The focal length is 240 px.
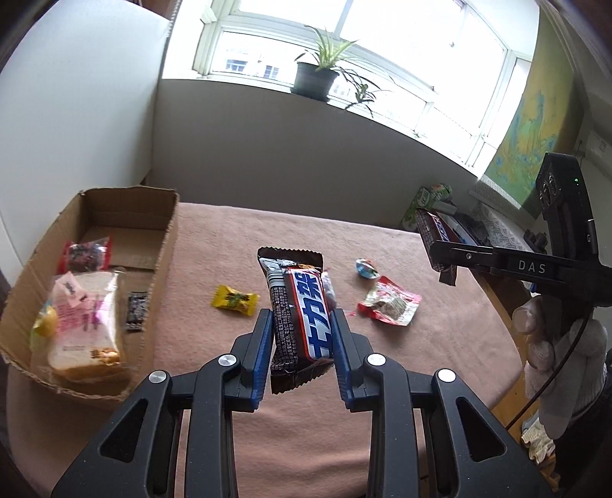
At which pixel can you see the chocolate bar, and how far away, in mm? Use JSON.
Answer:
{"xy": [302, 310], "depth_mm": 109}

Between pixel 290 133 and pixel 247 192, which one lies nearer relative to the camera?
pixel 290 133

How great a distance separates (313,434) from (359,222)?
956 mm

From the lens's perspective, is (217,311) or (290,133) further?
(290,133)

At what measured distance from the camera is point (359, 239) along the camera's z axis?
42.3cm

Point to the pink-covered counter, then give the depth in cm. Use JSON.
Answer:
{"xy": [293, 440], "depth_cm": 15.5}

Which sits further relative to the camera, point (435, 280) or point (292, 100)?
point (292, 100)

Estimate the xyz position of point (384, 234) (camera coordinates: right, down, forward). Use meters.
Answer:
(0.173, -0.042, 0.469)

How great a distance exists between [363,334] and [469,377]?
193 millimetres

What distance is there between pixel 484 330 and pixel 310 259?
41.8 cm

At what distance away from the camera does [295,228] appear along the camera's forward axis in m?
0.390

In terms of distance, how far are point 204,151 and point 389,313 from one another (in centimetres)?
71.4

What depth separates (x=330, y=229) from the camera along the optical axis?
0.421 m

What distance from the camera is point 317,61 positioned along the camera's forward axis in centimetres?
56.4

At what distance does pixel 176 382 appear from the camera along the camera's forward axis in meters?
0.066

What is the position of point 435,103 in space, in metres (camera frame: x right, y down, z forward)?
(1.054, -1.185, 1.342)

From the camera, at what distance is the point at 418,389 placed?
0.063 m

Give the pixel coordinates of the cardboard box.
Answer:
[168,245]

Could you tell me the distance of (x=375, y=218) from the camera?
41.03 inches

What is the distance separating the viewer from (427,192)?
3.028 feet
